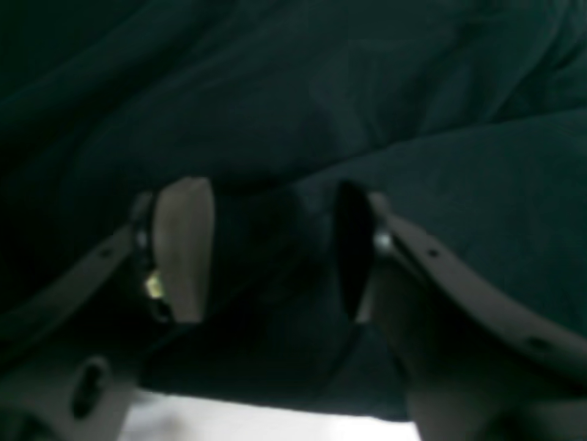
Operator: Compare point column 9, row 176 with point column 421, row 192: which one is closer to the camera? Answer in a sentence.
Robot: Point column 9, row 176 is nearer the lens.
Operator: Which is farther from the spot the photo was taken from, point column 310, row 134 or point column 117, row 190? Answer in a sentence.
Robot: Point column 310, row 134 is farther.
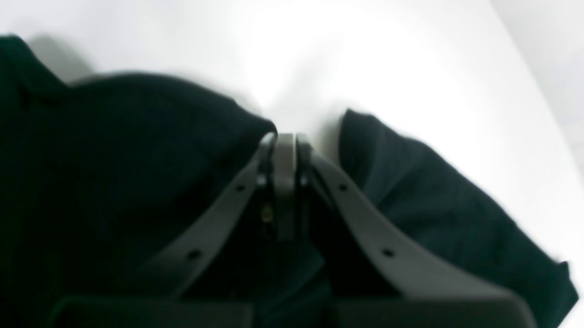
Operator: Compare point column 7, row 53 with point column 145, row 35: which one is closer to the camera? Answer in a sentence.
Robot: Point column 7, row 53 is nearer the lens.
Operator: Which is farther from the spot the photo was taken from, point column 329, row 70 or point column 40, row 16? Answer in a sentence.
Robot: Point column 329, row 70 is farther.
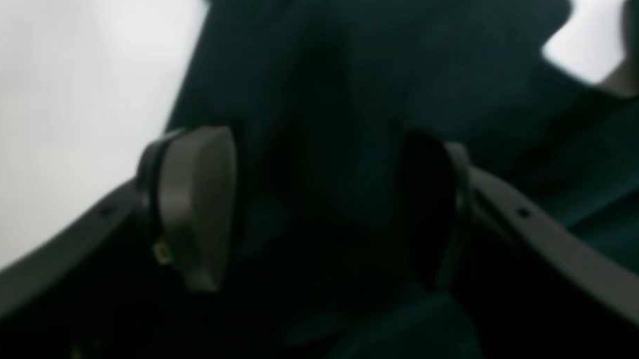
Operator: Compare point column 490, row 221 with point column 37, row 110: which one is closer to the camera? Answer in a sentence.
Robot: Point column 490, row 221 is nearer the lens.
